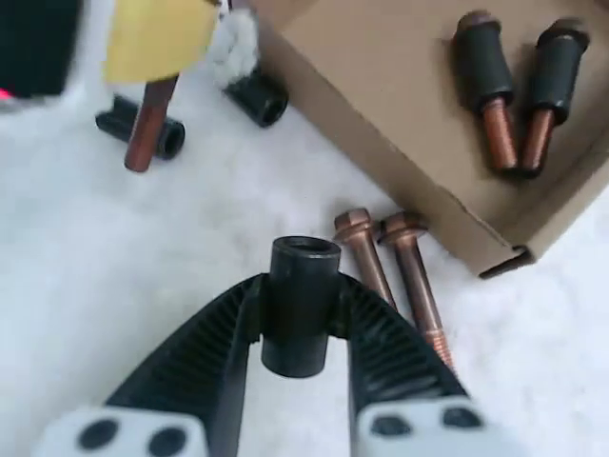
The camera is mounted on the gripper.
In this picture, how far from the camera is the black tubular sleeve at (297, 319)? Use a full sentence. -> The black tubular sleeve at (297, 319) sits 12.0 cm from the camera.
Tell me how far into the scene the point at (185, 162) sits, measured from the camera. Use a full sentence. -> The point at (185, 162) is at a depth of 19.4 cm.
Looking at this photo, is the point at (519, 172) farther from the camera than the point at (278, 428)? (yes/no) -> Yes.
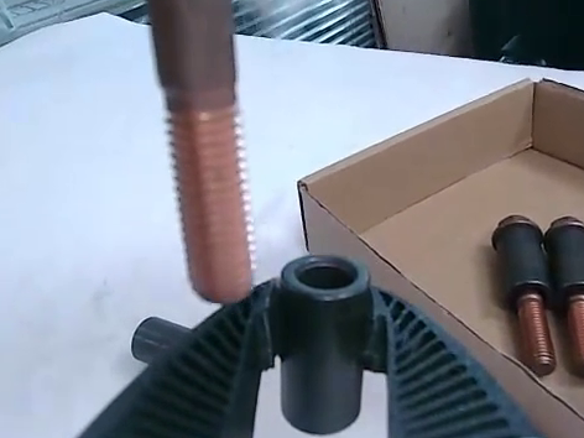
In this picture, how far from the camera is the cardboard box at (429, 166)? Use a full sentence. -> The cardboard box at (429, 166) sits 27.5 cm from the camera.
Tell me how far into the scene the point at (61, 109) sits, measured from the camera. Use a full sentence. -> The point at (61, 109) is at a depth of 47.2 cm.
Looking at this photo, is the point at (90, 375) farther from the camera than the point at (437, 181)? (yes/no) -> No.
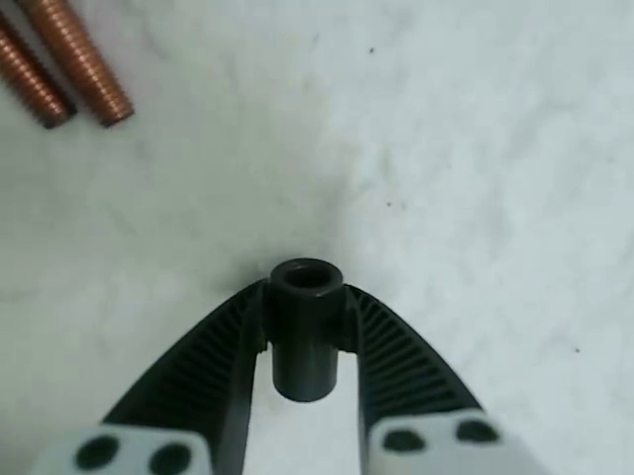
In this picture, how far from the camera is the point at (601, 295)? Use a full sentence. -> The point at (601, 295) sits 14.0 cm from the camera.
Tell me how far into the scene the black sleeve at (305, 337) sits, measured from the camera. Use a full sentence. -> The black sleeve at (305, 337) is at a depth of 11.9 cm.
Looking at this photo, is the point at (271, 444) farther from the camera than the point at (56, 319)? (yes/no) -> Yes.
